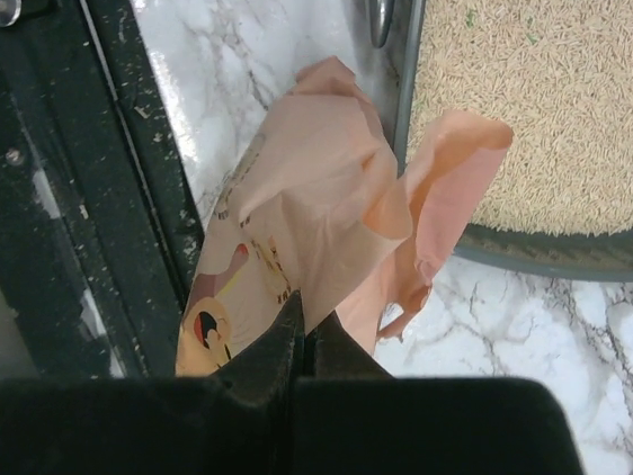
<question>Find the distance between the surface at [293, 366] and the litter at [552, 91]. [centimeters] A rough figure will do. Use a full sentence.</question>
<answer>The actual distance between the surface at [293, 366] and the litter at [552, 91] is close to 33 cm.</answer>
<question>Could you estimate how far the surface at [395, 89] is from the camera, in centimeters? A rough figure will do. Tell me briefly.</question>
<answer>The surface at [395, 89] is at a depth of 33 cm.</answer>
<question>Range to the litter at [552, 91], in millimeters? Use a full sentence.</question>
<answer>In camera coordinates, the litter at [552, 91] has a depth of 323 mm.</answer>
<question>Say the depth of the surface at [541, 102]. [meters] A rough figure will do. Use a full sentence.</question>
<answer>From where the picture was taken, the surface at [541, 102] is about 0.32 m away.</answer>
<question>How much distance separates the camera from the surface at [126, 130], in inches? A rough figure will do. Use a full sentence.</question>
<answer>Looking through the camera, the surface at [126, 130] is about 13 in away.</answer>
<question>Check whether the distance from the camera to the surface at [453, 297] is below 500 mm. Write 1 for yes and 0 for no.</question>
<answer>1</answer>
